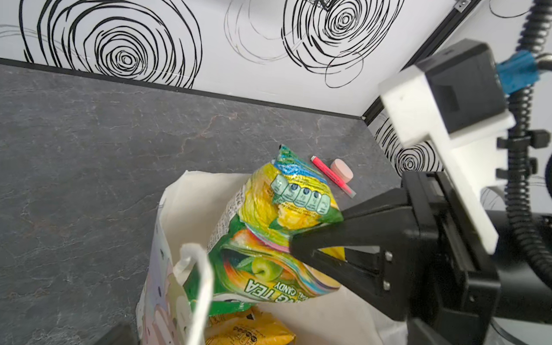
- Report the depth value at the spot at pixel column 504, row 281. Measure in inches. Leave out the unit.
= 6
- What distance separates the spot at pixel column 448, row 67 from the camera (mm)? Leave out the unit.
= 125
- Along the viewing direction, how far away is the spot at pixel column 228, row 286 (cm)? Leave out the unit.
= 22
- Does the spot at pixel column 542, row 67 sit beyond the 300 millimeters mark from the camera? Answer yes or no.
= No.
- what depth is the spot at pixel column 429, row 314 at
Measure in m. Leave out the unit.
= 0.16
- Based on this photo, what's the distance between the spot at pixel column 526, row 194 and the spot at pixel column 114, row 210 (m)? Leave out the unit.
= 0.46
